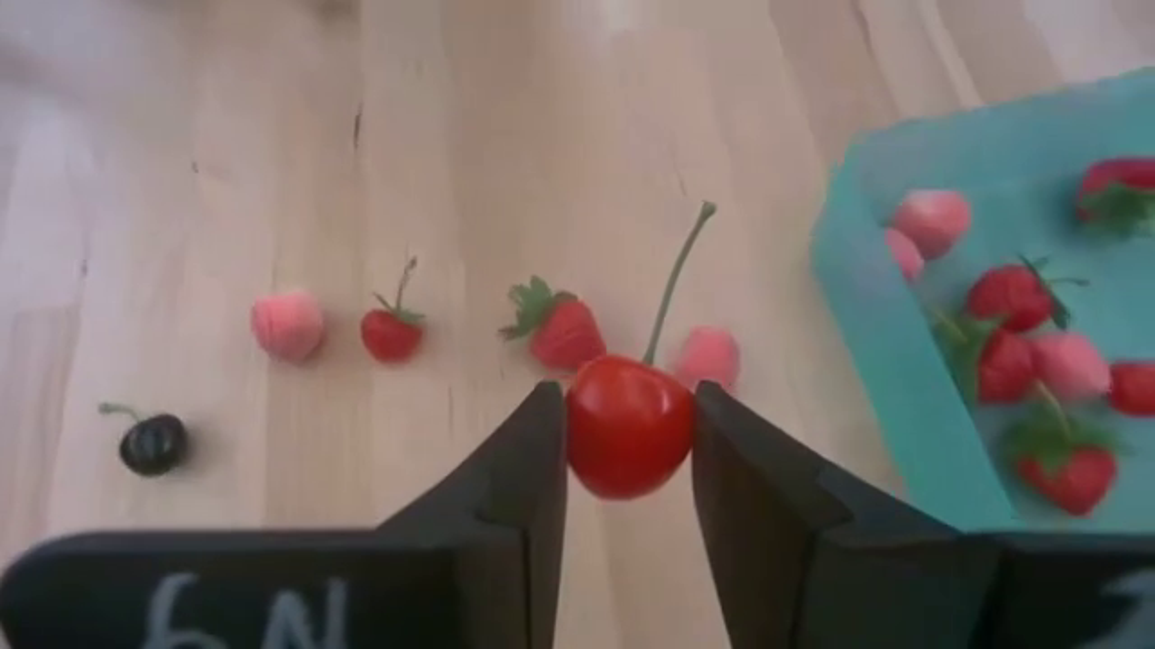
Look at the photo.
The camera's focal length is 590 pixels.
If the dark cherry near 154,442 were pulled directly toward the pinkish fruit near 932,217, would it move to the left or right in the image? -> right
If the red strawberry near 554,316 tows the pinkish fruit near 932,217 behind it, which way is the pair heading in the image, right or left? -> left
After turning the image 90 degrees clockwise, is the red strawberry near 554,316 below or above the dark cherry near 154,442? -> below
